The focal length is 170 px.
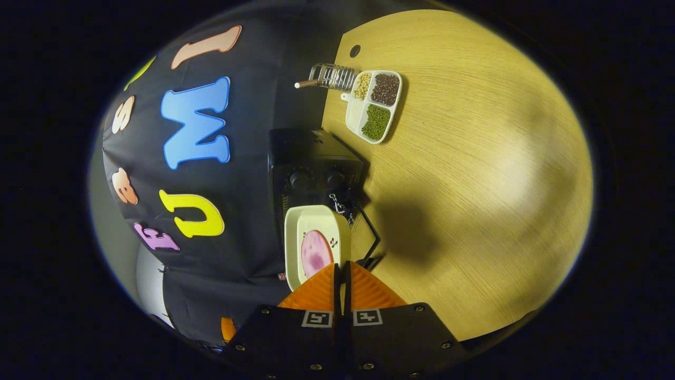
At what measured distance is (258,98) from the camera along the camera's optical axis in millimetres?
405

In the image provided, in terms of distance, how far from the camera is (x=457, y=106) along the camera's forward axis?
5.44 inches

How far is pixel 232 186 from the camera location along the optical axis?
565 mm

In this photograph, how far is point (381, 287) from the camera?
0.309ft

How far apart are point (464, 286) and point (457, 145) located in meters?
0.208

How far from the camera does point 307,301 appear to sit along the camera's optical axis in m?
0.081

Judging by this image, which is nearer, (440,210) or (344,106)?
(440,210)

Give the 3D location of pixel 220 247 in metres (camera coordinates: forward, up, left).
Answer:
(0.666, -0.315, 0.608)

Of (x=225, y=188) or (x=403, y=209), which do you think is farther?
(x=225, y=188)

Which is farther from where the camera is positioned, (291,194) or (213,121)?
(213,121)

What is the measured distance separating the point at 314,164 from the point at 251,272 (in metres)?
0.937

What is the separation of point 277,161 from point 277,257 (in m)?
0.764

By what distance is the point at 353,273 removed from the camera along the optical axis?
11.6 cm

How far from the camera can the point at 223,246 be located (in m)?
0.671

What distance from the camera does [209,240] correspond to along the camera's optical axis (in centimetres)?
62.2

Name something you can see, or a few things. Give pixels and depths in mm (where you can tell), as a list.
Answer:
- oven [311,174]: 291 mm
- wooden table [475,184]: 142 mm
- wire holder [329,78]
- cream square plate [297,227]: 232 mm

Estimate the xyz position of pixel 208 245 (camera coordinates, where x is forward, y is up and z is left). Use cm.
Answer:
(63.1, -30.1, 66.5)

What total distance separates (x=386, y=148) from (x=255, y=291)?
1117 millimetres
